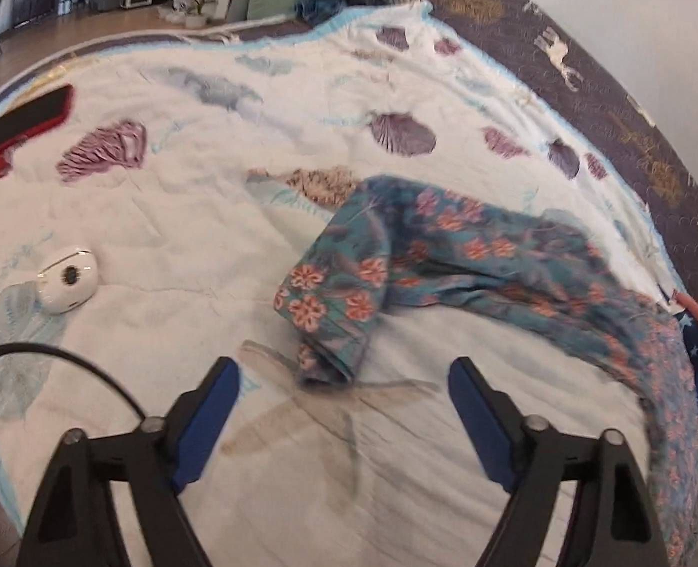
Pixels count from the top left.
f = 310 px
- How far does the camera sit from pixel (548, 272) (centimeters)? Return JSON.
- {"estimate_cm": 18.8}
- I need to know if pixel (212, 347) is closer than 30 cm to the camera. Return JSON.
- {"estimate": true}
- Can you tell how far pixel (122, 410) is from the camera (centimeters)? Return JSON.
- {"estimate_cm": 11.0}
